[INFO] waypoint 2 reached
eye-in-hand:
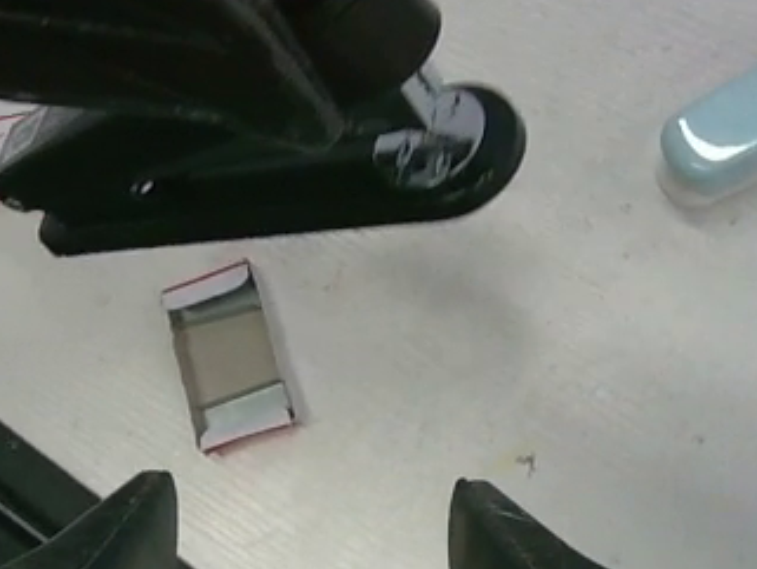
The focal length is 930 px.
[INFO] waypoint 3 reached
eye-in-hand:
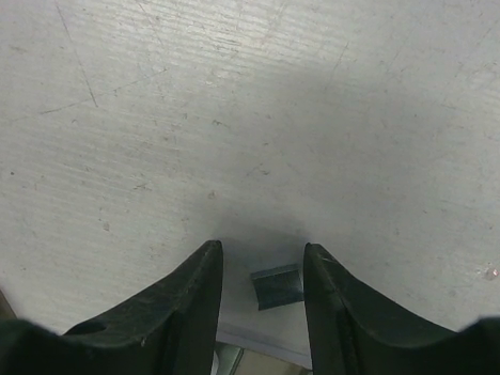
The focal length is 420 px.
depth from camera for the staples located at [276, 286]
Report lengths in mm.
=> about 152 mm
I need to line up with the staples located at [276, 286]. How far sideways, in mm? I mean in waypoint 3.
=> 5 mm right
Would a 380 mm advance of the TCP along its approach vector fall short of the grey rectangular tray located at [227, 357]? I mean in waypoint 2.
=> nope
